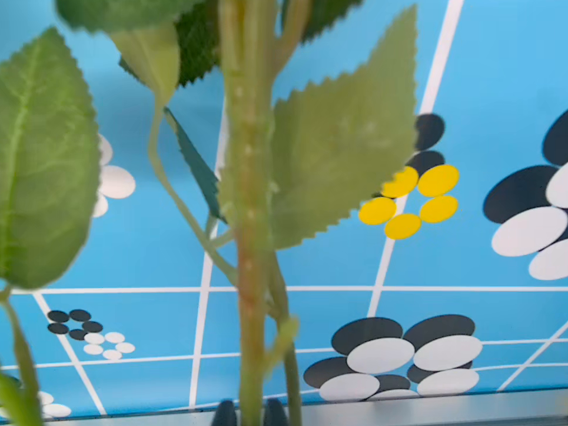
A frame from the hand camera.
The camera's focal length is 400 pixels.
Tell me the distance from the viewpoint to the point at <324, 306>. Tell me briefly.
It's 29.5cm away.
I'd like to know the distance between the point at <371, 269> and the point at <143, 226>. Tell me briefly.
About 14.8cm apart.
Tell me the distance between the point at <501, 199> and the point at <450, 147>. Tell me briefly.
Just about 5.5cm.
